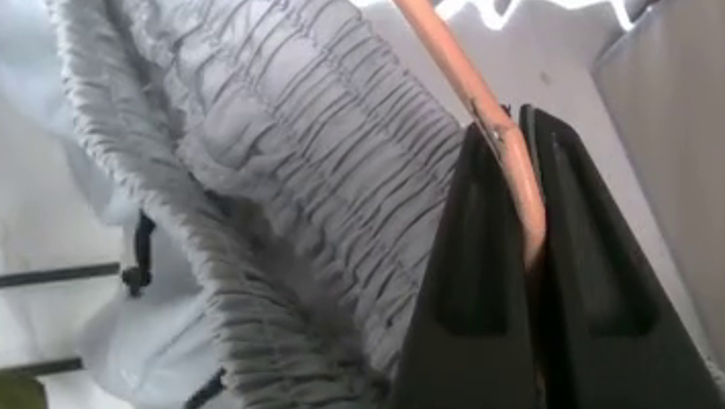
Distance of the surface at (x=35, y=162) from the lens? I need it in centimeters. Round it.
That's 122 centimeters.
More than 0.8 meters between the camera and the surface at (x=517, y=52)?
yes
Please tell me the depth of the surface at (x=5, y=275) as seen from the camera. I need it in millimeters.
Looks like 1140 millimeters.
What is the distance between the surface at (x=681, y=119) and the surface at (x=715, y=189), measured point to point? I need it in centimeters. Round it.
Looks like 18 centimeters.
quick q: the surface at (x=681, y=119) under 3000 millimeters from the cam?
yes
